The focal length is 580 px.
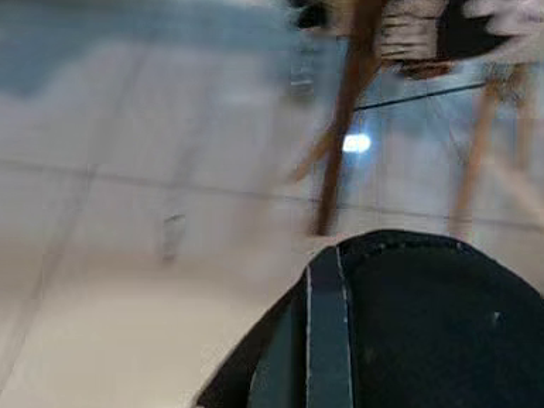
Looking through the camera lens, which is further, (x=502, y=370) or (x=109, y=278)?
(x=109, y=278)

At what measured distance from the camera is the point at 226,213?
1.033 m

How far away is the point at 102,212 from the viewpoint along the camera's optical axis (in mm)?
1023

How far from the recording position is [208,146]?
1.134 meters

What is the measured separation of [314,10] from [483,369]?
0.766 m

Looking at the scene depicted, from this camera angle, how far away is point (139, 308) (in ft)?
2.999

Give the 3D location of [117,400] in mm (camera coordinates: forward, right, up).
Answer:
(831, -213, -273)

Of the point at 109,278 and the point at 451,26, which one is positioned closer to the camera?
the point at 451,26

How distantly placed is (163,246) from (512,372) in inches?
36.34

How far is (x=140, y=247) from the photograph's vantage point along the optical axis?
38.61 inches

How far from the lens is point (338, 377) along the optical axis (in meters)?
0.081

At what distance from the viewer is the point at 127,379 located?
33.42 inches

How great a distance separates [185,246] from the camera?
0.986m

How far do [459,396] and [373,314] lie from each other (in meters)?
0.020

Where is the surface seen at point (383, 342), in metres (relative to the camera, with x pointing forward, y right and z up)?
(0.093, 0.018, -0.022)

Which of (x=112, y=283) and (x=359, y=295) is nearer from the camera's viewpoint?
(x=359, y=295)

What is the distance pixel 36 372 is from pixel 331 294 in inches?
33.69
